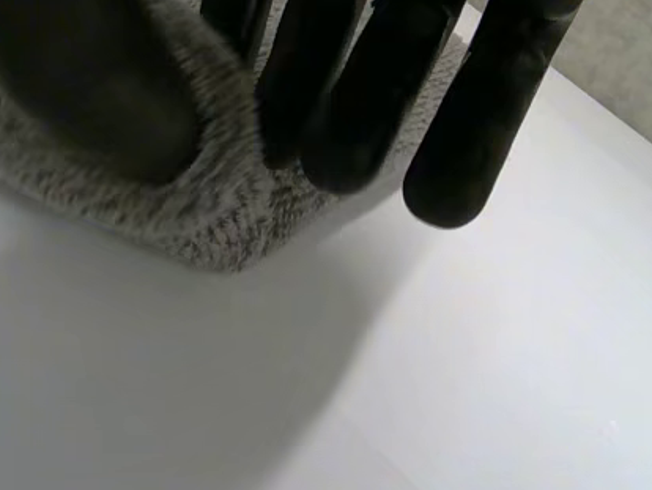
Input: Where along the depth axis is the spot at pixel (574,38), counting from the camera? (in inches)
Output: 23.1 inches
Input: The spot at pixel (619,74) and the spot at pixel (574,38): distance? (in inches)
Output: 2.0 inches
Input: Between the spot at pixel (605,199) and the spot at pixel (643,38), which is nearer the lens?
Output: The spot at pixel (605,199)
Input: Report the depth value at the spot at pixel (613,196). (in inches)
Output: 18.0 inches
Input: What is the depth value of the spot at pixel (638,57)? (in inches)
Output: 22.5 inches
